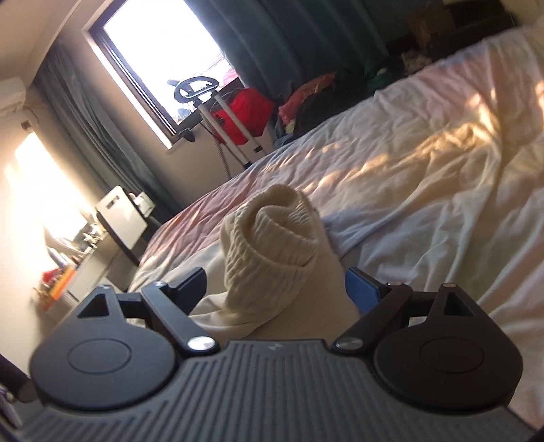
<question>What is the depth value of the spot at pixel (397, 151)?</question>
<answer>It's roughly 379 mm from the lens.</answer>
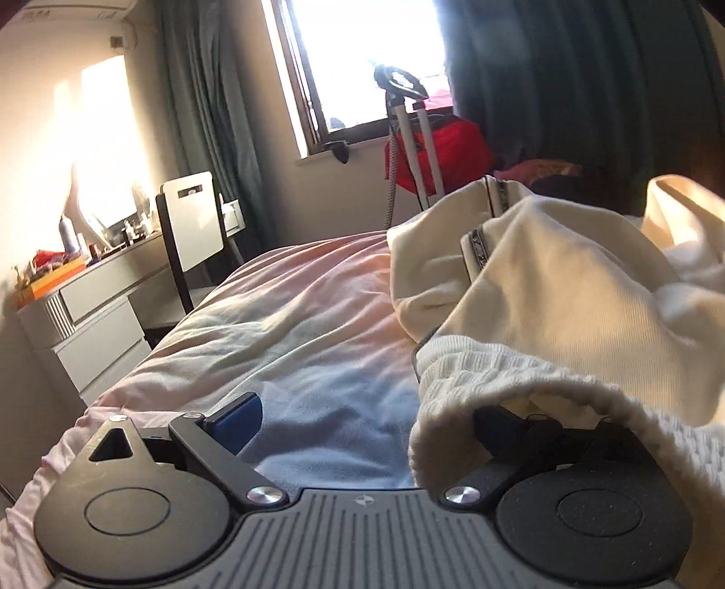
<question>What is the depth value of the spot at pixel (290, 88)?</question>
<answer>It's roughly 1430 mm from the lens.</answer>
